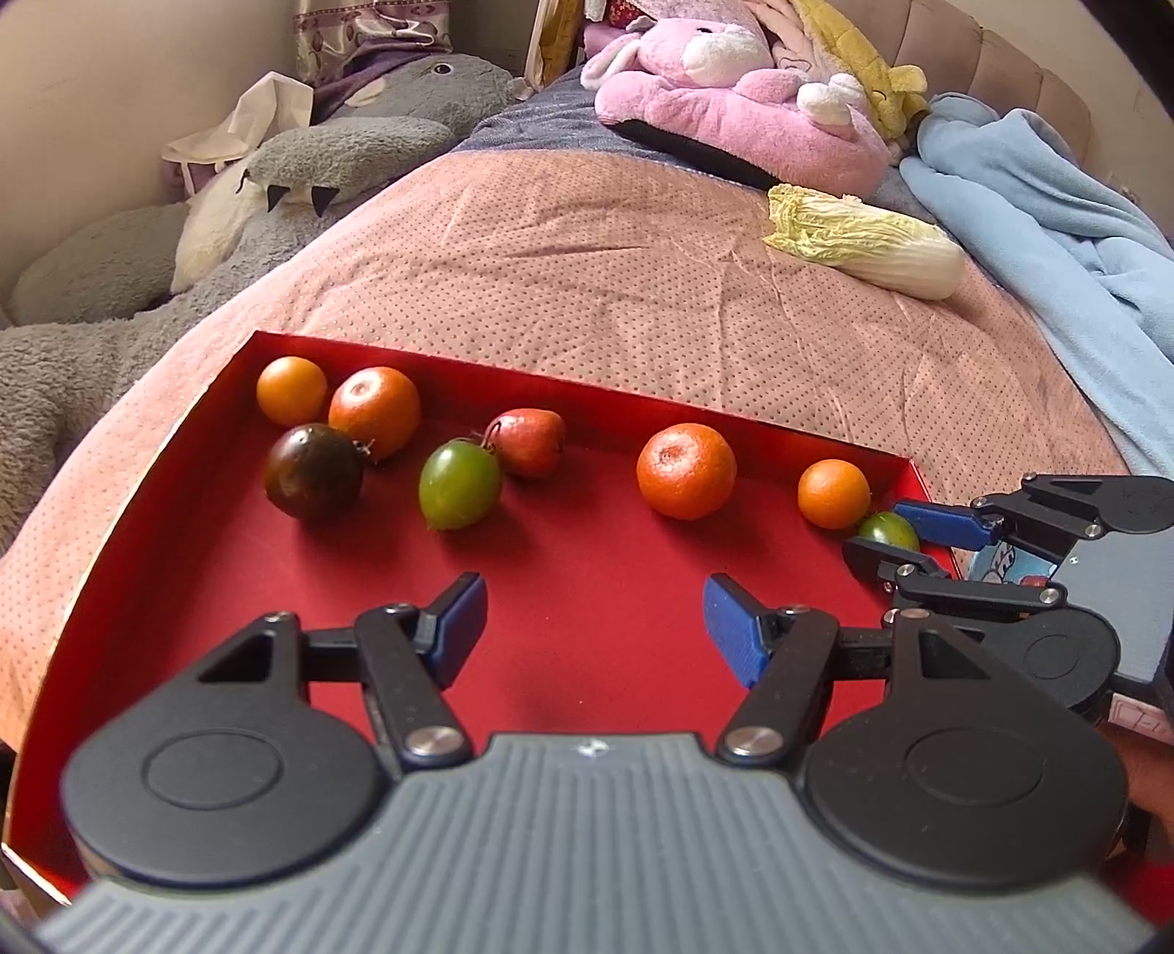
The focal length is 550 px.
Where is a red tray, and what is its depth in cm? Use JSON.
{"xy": [593, 641], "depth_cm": 18.9}
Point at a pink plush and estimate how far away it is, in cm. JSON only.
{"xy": [703, 81], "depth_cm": 53.4}
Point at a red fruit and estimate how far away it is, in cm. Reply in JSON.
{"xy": [527, 439], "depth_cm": 21.4}
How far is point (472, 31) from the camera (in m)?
1.500
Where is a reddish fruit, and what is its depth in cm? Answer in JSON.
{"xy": [376, 402], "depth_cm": 20.3}
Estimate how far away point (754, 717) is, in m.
0.064
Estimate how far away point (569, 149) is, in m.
0.547
